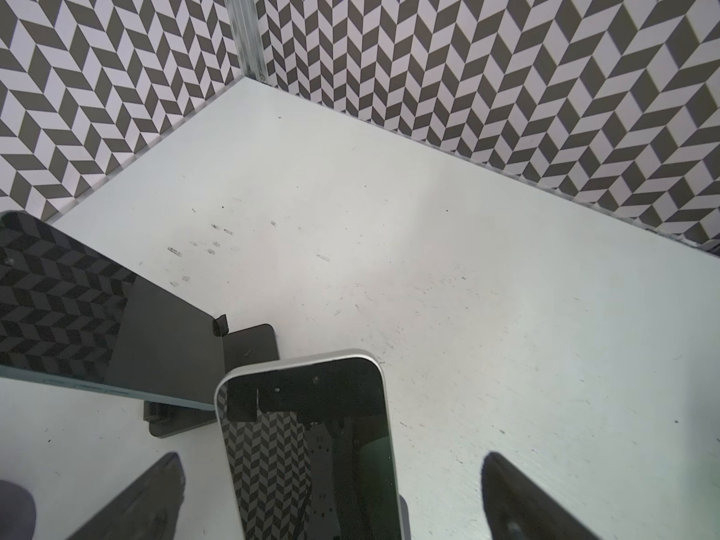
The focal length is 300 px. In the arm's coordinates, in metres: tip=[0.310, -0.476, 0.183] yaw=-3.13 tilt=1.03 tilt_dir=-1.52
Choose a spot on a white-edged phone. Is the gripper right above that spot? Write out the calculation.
White-edged phone: pixel (309, 448)
Going straight down, the gripper lands at: (329, 478)
Offset right in the image ≈ -0.008 m
Offset up in the image ≈ 0.010 m
Image right, in the arm's axes = (cos(yaw), sin(yaw)) = (cos(-3.13), sin(-3.13)) = (-1.000, -0.012)
Image up, in the arm's axes = (-sin(yaw), cos(yaw)) = (0.012, -1.000)
Move = offset right × image right + offset up × image up = -0.008 × (-1.000, -0.012) + 0.010 × (0.012, -1.000) = (0.008, -0.010) m
Target = tip + move = (0.310, -0.476) + (0.008, -0.010) = (0.318, -0.486) m
Length of the move = √(0.008² + (-0.010)²) = 0.013 m
Lined up (within 0.02 m)? 0.013 < 0.02, so yes
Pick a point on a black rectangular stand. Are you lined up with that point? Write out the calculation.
Black rectangular stand: pixel (252, 344)
Going straight down, the gripper lands at: (329, 478)
Offset right in the image ≈ -0.073 m
Offset up in the image ≈ 0.106 m
Image right, in the arm's axes = (cos(yaw), sin(yaw)) = (cos(-3.13), sin(-3.13)) = (-1.000, -0.012)
Image up, in the arm's axes = (-sin(yaw), cos(yaw)) = (0.012, -1.000)
Move = offset right × image right + offset up × image up = -0.073 × (-1.000, -0.012) + 0.106 × (0.012, -1.000) = (0.074, -0.105) m
Target = tip + move = (0.310, -0.476) + (0.074, -0.105) = (0.384, -0.581) m
Length of the move = √(0.074² + (-0.105)²) = 0.128 m
Lined up (within 0.02 m)? 0.128 ≥ 0.02, so no
